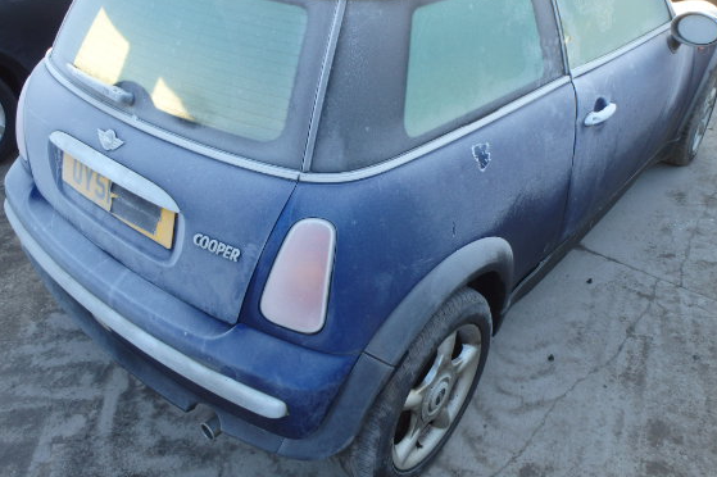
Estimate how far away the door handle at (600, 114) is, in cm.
203.2
